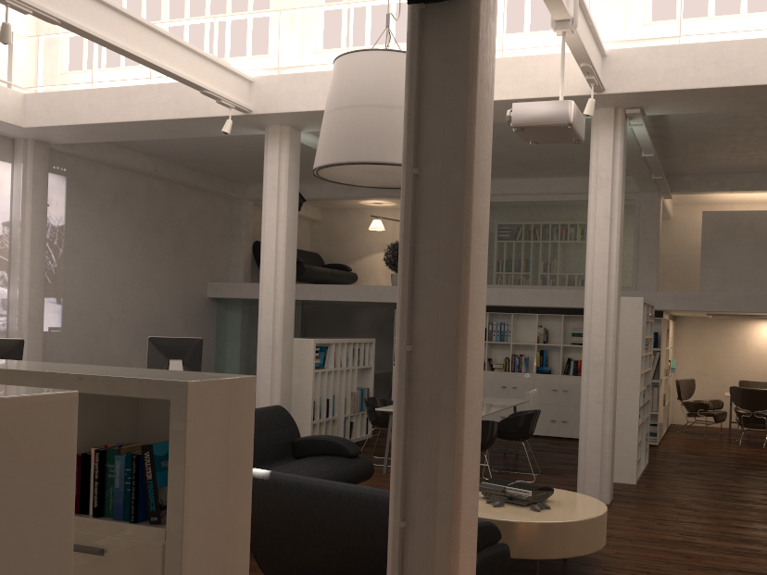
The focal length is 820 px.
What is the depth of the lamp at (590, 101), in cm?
925.9
